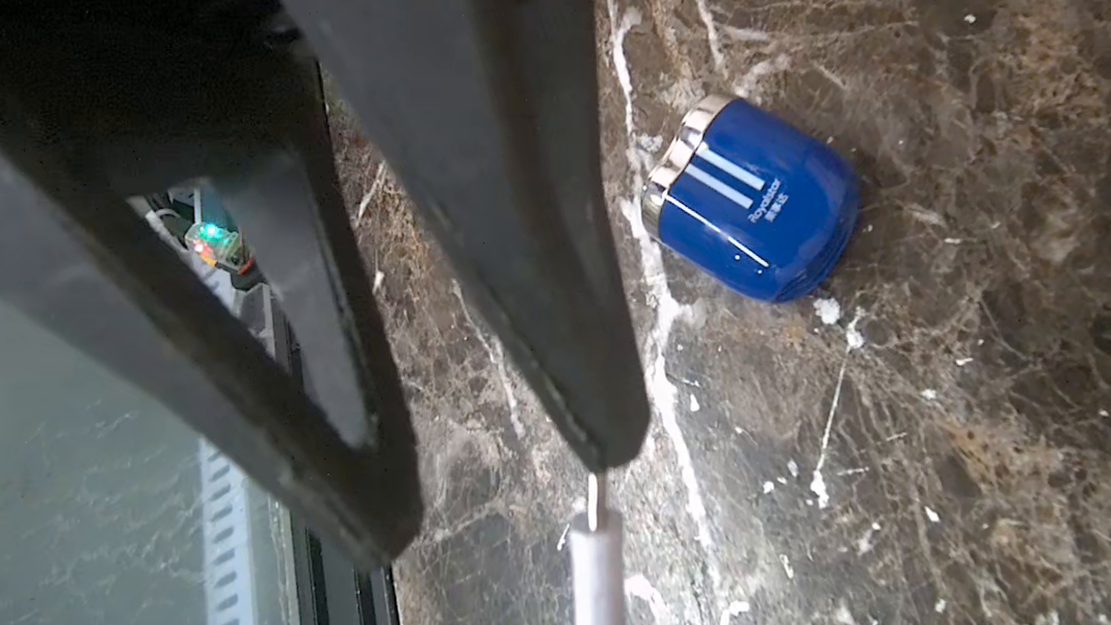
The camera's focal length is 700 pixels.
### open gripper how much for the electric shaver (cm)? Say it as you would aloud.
Seven centimetres

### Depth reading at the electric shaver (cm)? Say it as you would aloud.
Twenty-three centimetres

